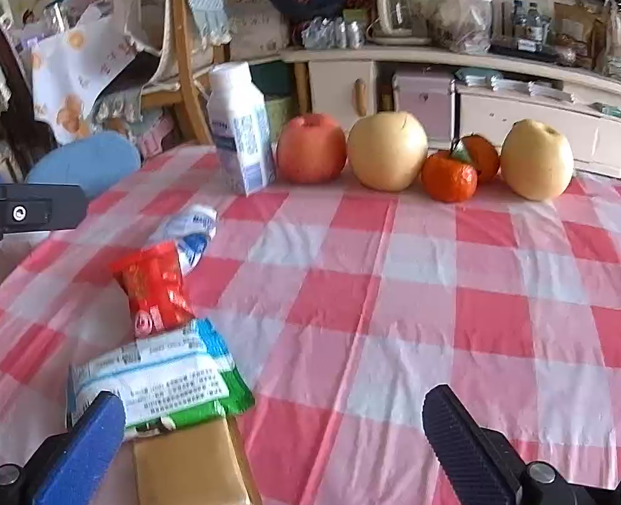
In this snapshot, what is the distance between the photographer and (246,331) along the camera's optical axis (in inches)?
9.70

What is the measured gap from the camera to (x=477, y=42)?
1.071 metres

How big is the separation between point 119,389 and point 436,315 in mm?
199

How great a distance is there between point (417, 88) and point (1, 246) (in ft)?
4.136

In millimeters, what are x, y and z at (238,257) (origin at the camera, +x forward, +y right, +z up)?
(313, -59, -4)

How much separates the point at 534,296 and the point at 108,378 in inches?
11.14

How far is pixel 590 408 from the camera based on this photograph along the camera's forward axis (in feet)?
0.547

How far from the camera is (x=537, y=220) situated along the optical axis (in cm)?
31.6

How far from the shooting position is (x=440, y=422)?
97mm

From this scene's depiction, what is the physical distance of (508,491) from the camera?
0.203 ft

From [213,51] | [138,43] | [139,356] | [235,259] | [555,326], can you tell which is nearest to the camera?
[139,356]

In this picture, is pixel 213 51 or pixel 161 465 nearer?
pixel 161 465

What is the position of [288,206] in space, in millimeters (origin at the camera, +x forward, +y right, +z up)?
(371, -21, 45)

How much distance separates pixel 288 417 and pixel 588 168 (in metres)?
1.507

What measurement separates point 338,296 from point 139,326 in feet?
0.449

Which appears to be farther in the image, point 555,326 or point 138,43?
point 138,43

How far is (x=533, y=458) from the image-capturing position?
0.153m

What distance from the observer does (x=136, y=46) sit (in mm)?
1047

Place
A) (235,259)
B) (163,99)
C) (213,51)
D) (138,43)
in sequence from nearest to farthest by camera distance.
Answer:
(235,259)
(138,43)
(163,99)
(213,51)

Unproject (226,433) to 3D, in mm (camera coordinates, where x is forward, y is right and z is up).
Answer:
(177, -42, -92)

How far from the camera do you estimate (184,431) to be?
17.8cm

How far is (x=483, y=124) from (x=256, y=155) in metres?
1.138

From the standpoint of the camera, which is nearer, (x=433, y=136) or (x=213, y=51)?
(x=433, y=136)
